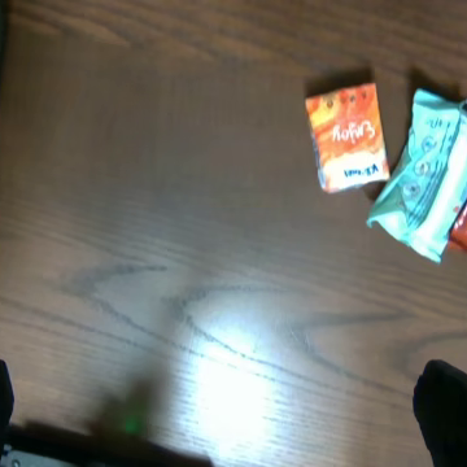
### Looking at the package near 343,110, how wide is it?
Roughly 2.0 inches

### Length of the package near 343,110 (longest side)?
Roughly 2.9 inches

